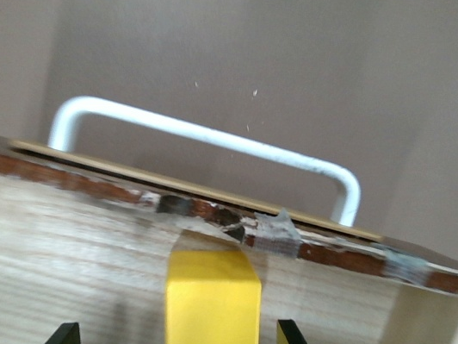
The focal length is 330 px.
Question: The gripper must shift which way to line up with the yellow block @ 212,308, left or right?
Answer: Hmm, right.

